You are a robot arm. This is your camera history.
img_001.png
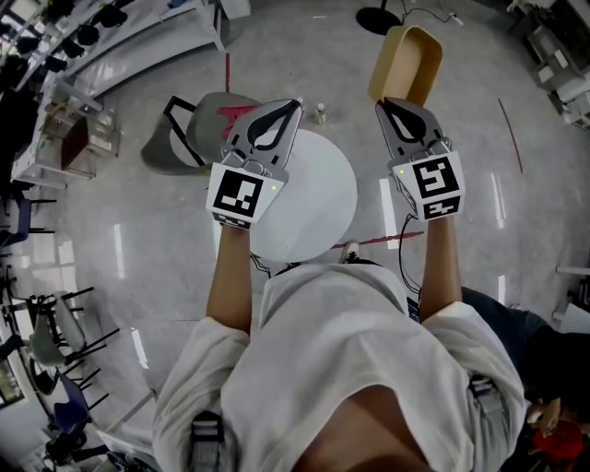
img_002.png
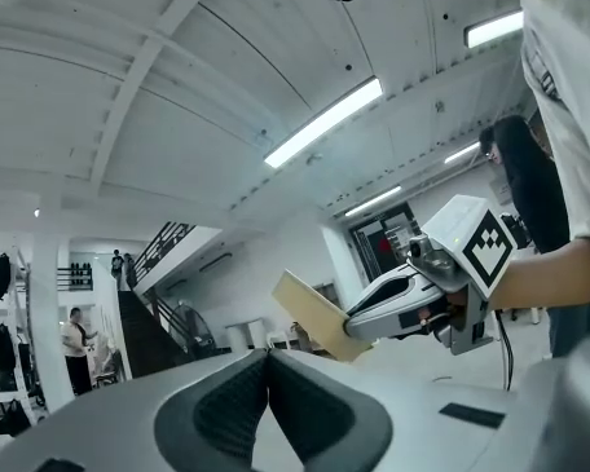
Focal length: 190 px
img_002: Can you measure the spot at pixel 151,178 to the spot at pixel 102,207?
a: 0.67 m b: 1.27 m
a
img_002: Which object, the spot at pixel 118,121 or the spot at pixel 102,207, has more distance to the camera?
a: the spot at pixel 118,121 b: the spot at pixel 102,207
b
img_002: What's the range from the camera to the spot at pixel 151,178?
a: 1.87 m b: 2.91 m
a
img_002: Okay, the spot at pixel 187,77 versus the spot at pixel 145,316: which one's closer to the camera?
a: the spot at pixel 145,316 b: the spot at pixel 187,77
b
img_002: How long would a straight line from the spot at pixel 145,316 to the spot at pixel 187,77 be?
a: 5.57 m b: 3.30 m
a
